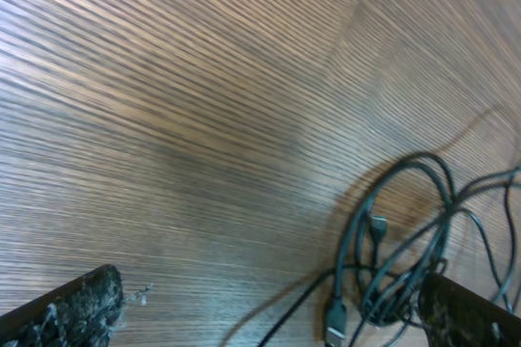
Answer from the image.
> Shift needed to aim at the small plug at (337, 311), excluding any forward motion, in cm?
4.3 centimeters to the right and 10.4 centimeters down
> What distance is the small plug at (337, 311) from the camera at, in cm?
~21.1 centimeters
